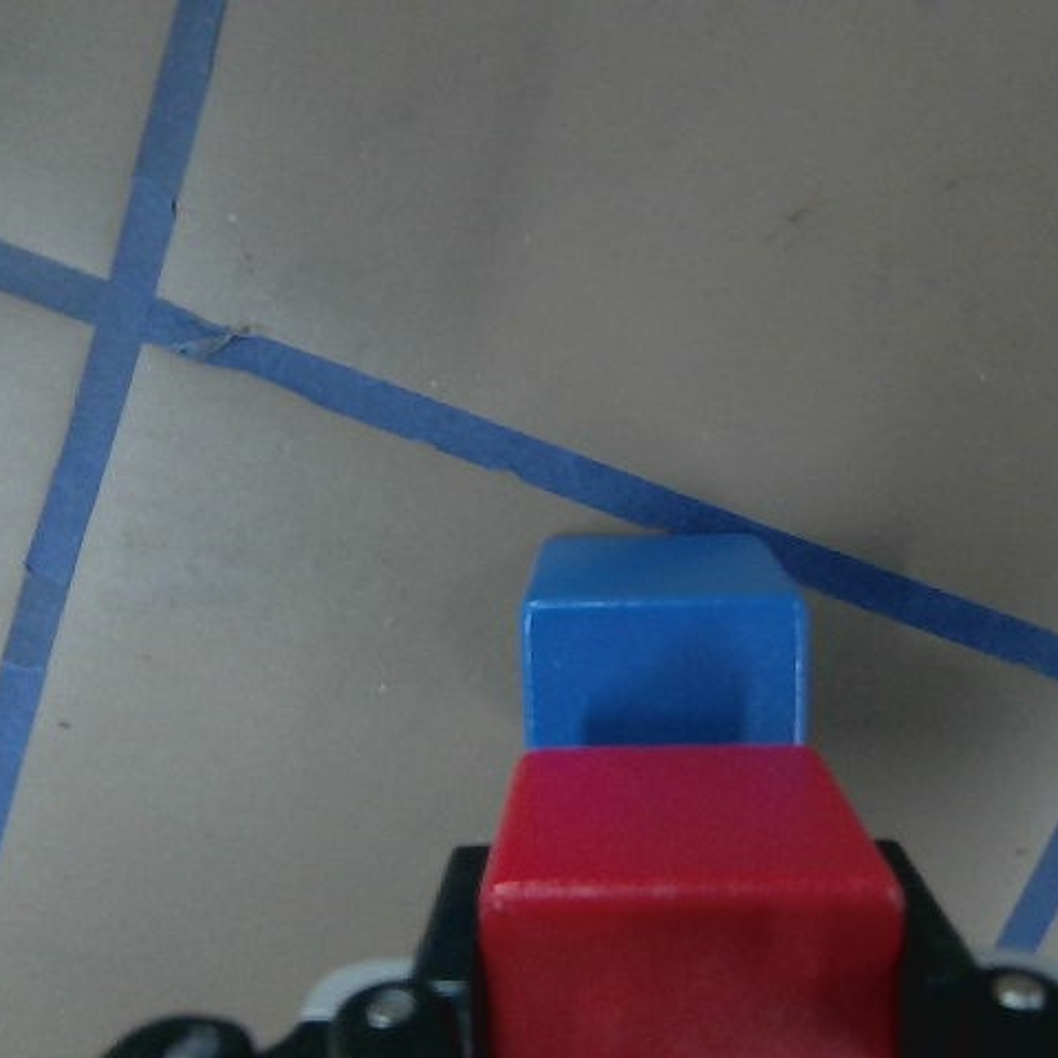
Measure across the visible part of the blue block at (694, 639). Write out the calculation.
Real size ≈ 4.9 cm
Endpoints: (520, 644), (807, 637)
Size in the image = √((807 − 520)² + (644 − 637)²) = 287 px
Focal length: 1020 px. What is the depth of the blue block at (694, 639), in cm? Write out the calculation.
Depth = focal length × real size ÷ size in the image = 1020 × 4.9 ÷ 287 = 17.4 cm
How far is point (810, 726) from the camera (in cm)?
22.9
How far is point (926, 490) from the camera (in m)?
0.22
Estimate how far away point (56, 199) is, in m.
0.21
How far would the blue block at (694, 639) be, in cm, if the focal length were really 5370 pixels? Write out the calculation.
Depth = focal length × real size ÷ size in the image = 5370 × 4.9 ÷ 287 = 91.7 cm
